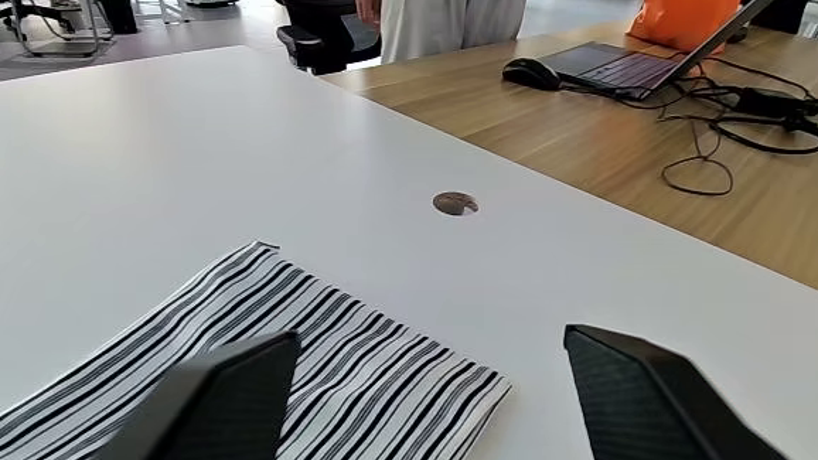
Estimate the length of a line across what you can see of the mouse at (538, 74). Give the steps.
Actual span ≈ 9.6 cm
Edges: (504, 66), (561, 81)
Span in the image = sqrt((561 - 504)^2 + (81 - 66)^2) = 59 px
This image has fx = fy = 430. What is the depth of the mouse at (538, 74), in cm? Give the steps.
Depth = focal length * actual span / span in the image = 430 * 9.6 / 59 = 70.0 cm
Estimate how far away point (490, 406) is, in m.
0.251
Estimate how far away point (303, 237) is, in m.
0.357
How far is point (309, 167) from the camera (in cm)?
44.3
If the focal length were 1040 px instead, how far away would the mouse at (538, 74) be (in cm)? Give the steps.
Depth = focal length * actual span / span in the image = 1040 * 9.6 / 59 = 169.2 cm
